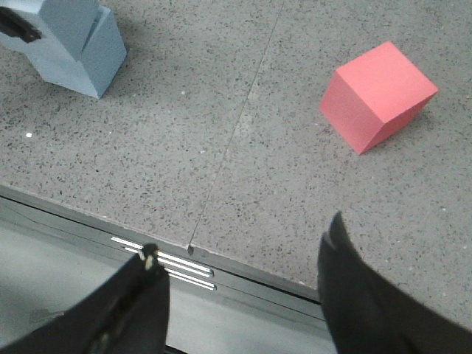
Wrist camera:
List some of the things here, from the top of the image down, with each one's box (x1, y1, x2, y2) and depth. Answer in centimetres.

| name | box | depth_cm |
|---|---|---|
| light blue box | [0, 0, 99, 60] | 27.8 |
| light blue box | [27, 6, 127, 98] | 33.3 |
| pink cube | [319, 42, 439, 154] | 29.3 |

